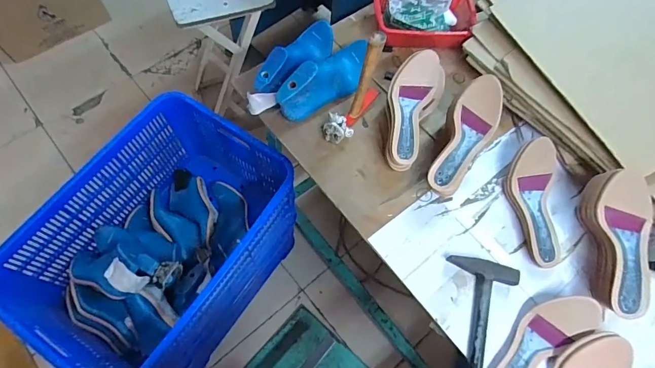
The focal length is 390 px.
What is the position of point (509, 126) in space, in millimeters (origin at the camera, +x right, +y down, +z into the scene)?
(395, -125, 853)

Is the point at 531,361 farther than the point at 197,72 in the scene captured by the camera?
No

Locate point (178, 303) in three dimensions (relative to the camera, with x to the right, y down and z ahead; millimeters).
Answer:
(-381, 305, 1005)

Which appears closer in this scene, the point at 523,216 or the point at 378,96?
the point at 523,216

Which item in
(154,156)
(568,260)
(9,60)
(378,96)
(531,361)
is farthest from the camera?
(9,60)

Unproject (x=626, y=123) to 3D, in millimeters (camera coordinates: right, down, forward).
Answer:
(843, -171, 1108)

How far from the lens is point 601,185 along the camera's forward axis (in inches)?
26.98

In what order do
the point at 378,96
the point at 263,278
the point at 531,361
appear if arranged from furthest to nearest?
the point at 263,278, the point at 378,96, the point at 531,361

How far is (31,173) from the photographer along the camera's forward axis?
1629mm

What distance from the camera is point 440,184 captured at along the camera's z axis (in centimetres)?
70.3

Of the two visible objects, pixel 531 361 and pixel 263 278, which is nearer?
pixel 531 361

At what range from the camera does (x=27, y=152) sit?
64.80 inches

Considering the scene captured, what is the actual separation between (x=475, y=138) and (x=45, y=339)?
0.930 m

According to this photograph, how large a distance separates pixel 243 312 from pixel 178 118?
0.694 metres

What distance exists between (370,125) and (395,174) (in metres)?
0.123

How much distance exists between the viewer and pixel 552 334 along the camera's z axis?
25.74 inches

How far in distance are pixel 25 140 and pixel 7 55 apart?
417 mm

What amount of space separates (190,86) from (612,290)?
171.0cm

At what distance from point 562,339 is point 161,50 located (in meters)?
1.986

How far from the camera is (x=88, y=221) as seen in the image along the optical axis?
101.3cm

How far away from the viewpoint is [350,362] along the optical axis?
1.335 meters

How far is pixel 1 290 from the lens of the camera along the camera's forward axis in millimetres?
855

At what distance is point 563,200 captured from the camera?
30.94 inches
